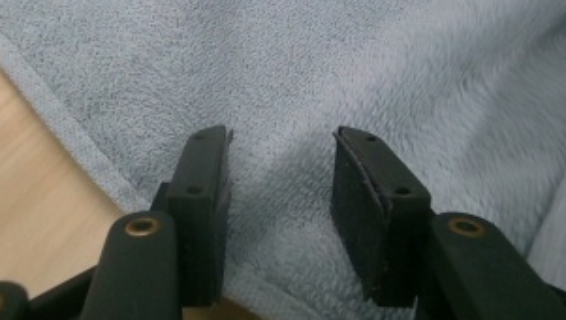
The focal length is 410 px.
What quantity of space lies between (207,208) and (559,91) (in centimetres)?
12.7

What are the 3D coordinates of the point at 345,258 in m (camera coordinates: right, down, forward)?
(0.014, 0.022, 0.095)

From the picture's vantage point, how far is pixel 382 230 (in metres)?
0.072

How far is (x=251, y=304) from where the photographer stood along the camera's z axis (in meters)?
0.089

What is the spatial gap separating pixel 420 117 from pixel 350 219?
46mm

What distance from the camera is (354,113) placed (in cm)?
11.3

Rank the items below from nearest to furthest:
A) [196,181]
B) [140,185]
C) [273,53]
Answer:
[196,181], [140,185], [273,53]

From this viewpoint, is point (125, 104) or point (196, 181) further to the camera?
point (125, 104)

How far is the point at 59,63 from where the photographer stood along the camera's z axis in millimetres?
109

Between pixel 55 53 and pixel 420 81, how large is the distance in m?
0.107

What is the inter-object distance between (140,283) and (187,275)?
0.058 feet

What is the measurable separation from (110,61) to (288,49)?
5.6 centimetres

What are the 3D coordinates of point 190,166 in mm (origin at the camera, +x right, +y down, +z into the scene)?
(-18, 1, 79)

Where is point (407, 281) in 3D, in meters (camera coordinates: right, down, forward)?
(0.022, 0.021, 0.076)

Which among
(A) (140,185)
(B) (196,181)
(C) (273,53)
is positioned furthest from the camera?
(C) (273,53)

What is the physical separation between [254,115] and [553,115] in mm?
91

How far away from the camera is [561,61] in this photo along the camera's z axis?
0.151 m

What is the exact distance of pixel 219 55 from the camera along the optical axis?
0.123 meters

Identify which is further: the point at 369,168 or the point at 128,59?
the point at 128,59

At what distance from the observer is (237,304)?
0.299 ft

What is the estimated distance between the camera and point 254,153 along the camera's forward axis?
0.103 metres

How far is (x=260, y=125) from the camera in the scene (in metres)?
0.109
